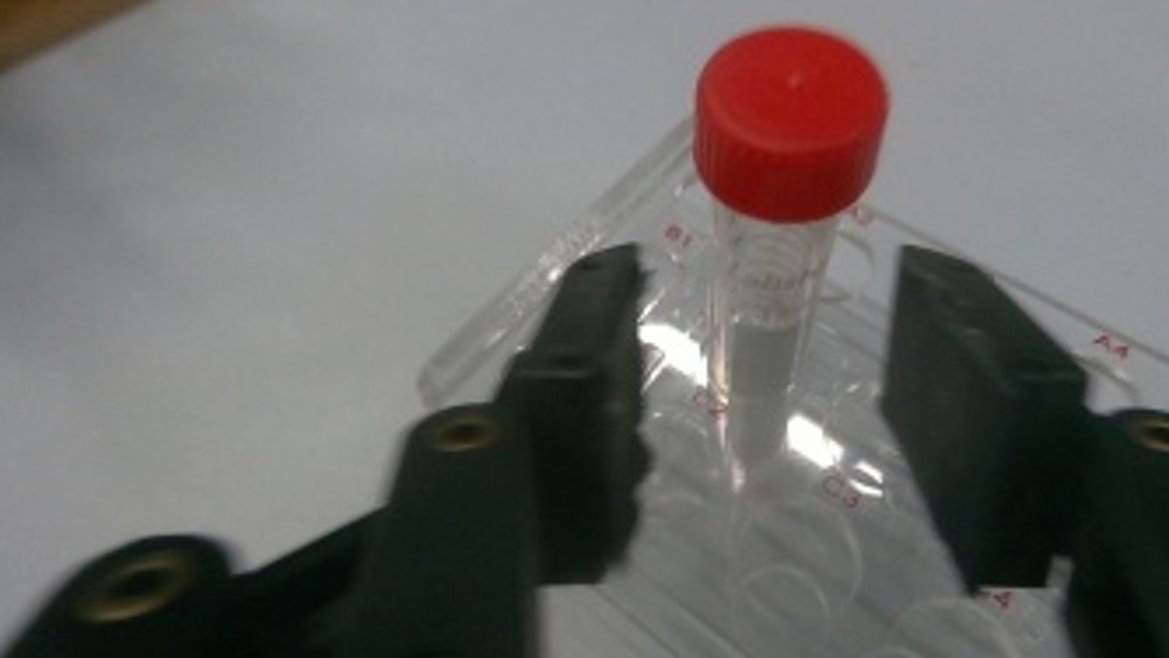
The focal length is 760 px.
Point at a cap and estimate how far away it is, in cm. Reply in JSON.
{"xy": [792, 96], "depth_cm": 7.9}
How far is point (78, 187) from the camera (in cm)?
24.7
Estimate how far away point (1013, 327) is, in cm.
8.0
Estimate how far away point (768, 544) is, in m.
0.174
